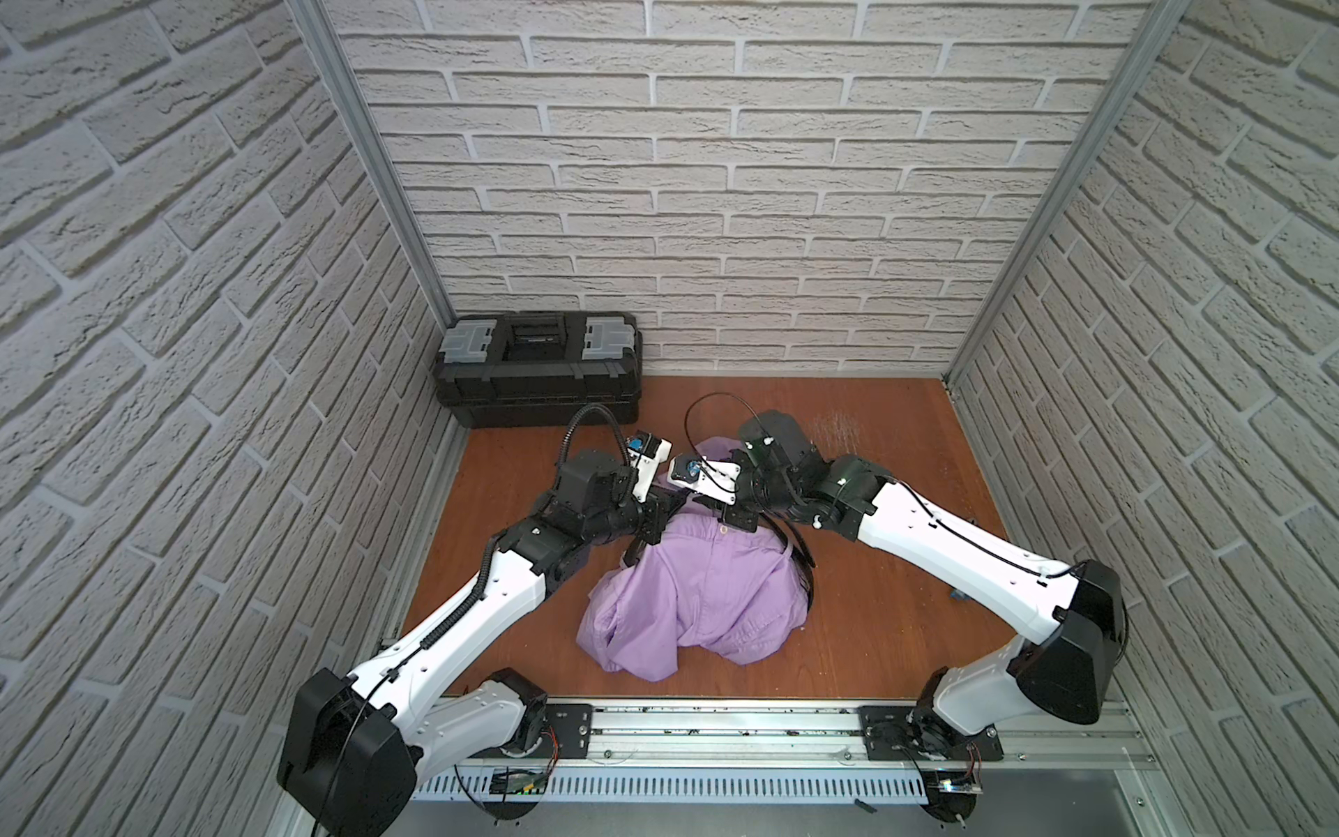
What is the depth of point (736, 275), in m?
1.069
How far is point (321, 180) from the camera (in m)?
0.752
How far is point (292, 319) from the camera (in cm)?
69.6
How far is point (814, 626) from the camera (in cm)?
86.3
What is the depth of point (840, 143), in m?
0.860
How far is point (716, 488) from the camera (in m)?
0.609
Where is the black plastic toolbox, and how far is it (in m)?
(493, 370), 0.995 m
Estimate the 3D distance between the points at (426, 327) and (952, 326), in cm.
116.9
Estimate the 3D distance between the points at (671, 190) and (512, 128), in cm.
28.2
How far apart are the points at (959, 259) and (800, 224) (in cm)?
34.3
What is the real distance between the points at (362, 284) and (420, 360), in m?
0.219
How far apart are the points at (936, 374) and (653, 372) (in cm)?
70.9
